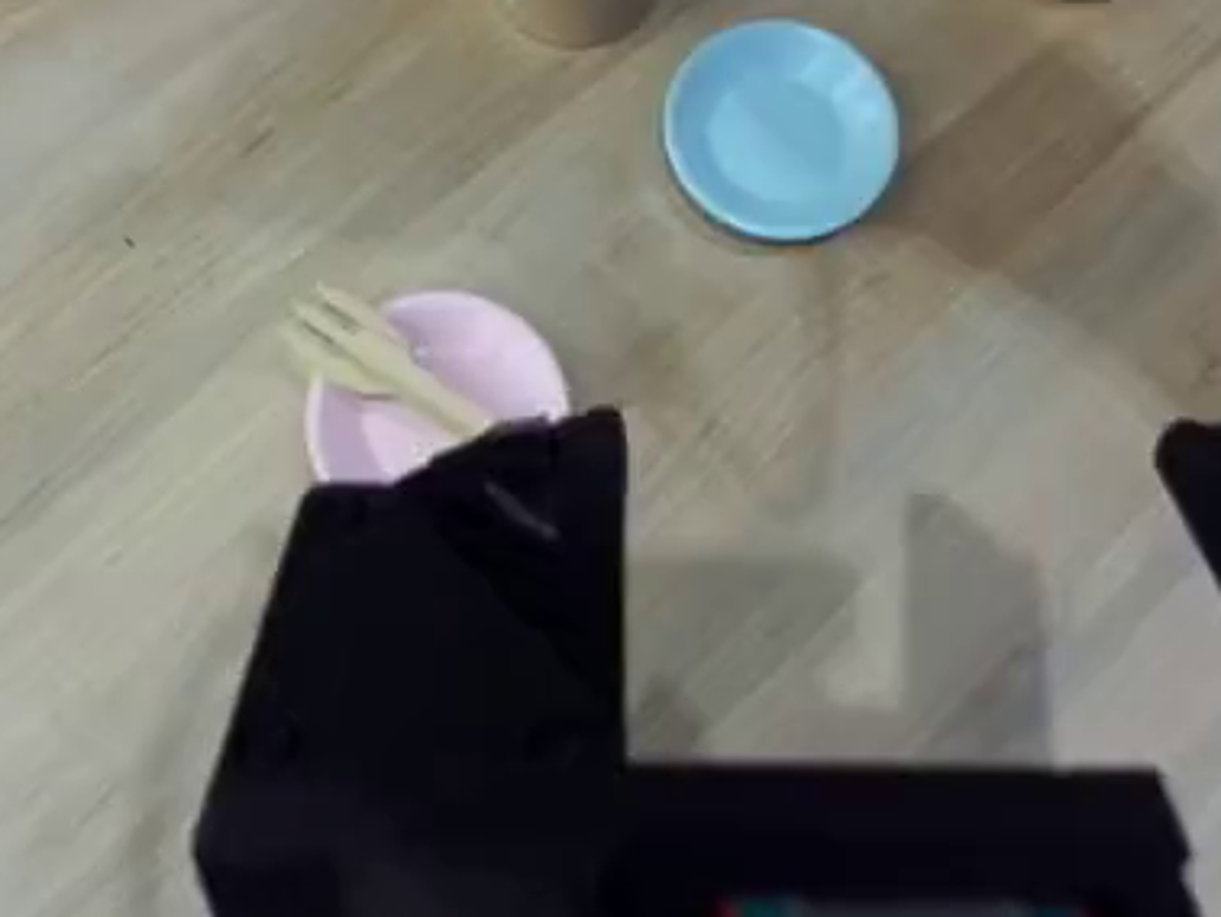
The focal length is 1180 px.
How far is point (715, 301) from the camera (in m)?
0.385
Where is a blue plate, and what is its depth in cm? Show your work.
Pixel: (780, 124)
Edges: (667, 130), (896, 130)
Span in the image = 896 - 667 = 229 px
Real span: about 7.7 cm
Distance = focal length * real span / span in the image = 1180 * 7.7 / 229 = 39.7 cm
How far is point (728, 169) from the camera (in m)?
0.394
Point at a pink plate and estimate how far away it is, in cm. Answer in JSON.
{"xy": [486, 353], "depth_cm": 36.8}
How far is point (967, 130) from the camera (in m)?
0.408
